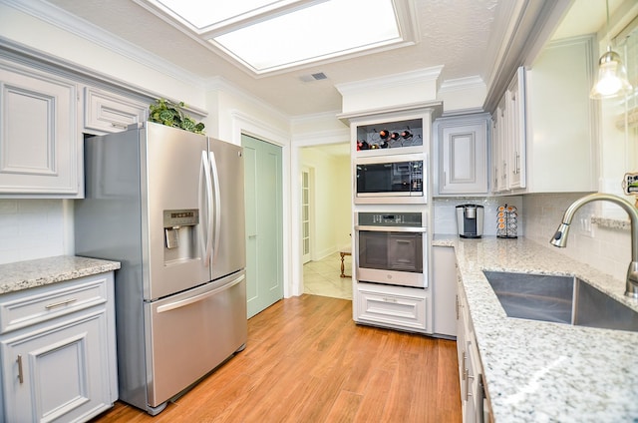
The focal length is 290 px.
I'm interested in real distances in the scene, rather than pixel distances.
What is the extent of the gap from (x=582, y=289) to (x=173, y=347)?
2.30 m

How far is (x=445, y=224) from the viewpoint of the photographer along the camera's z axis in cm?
326

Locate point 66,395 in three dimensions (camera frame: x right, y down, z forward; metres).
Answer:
(-1.39, 1.01, 1.61)

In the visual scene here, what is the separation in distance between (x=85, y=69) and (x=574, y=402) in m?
2.65

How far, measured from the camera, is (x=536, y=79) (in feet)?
5.55

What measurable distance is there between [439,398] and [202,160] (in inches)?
89.5

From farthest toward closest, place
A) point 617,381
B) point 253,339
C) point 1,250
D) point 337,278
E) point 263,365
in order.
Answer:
point 337,278 > point 253,339 > point 263,365 > point 1,250 > point 617,381

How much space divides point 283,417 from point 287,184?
2.72 m

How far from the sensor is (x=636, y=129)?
1.28 meters

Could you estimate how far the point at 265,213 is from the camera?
3.58 metres

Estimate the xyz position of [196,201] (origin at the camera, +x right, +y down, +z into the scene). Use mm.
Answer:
(-848, -73, 2027)

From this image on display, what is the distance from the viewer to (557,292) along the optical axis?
58.9 inches

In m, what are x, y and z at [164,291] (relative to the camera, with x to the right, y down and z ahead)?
(-0.96, 0.50, 1.83)

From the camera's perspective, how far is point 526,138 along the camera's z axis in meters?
1.75

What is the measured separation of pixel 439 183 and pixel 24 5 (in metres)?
3.40

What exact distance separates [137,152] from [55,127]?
0.51 m

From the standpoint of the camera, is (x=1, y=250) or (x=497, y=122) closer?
(x=1, y=250)

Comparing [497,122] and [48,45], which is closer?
[48,45]

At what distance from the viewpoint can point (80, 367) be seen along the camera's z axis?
1.67 m

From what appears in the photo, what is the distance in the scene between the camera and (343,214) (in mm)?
7727

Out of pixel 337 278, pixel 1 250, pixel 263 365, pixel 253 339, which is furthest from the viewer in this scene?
pixel 337 278

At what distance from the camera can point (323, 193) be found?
683 centimetres

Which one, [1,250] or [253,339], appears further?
[253,339]
